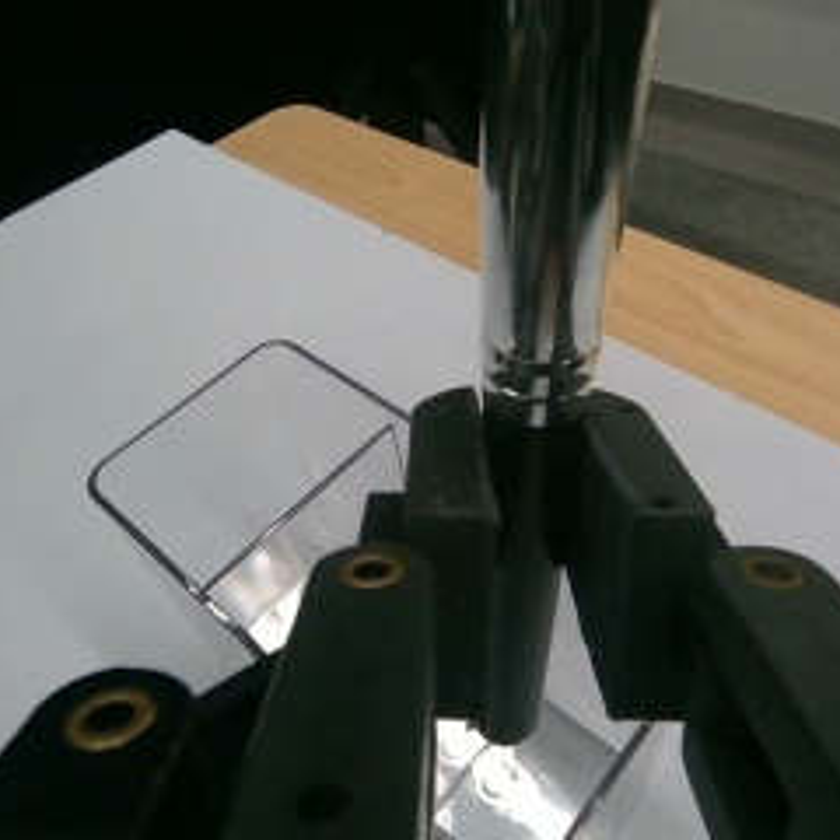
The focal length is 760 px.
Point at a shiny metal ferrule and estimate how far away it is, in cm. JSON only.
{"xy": [568, 43], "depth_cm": 6.6}
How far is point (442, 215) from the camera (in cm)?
44.9
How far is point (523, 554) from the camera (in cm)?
10.1
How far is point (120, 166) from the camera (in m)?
0.470
